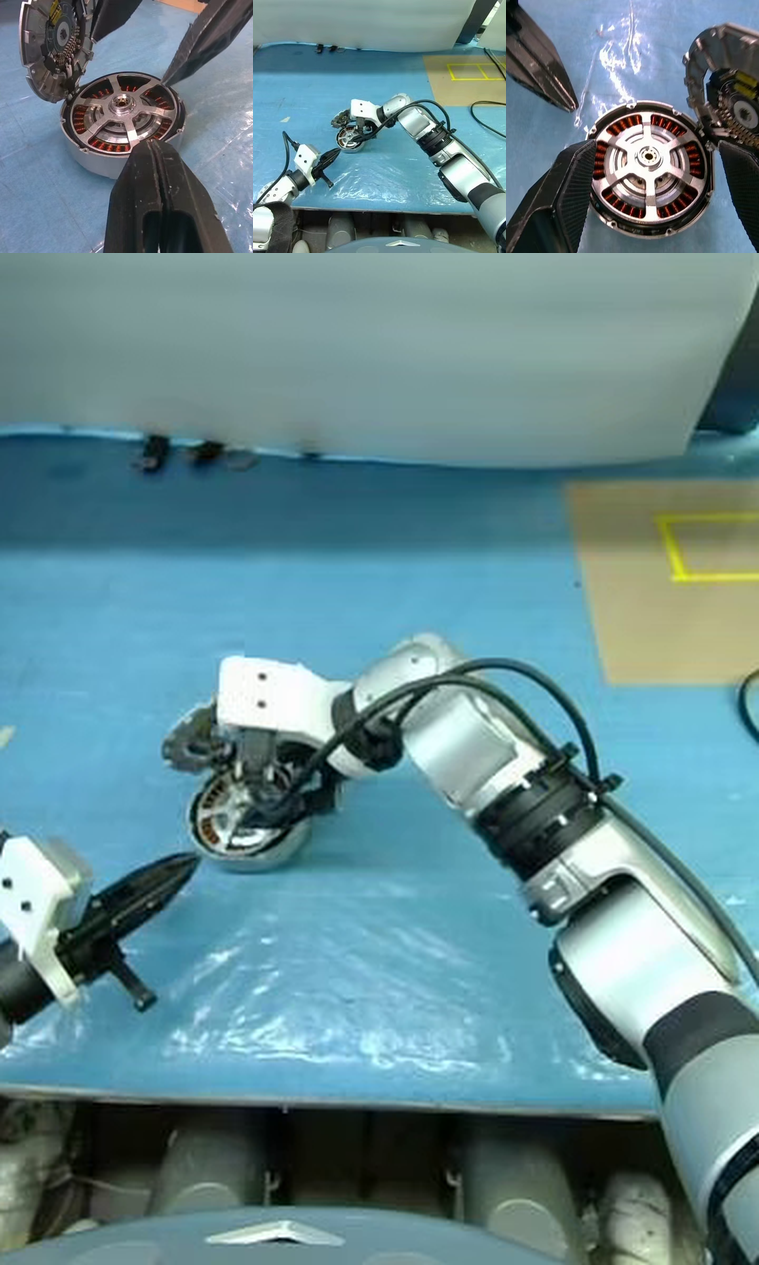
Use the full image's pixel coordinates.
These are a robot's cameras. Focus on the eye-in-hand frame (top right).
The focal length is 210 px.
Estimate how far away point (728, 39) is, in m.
0.085
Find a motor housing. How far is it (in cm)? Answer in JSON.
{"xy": [679, 228], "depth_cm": 12.8}
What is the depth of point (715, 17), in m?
0.259
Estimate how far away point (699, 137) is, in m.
0.155
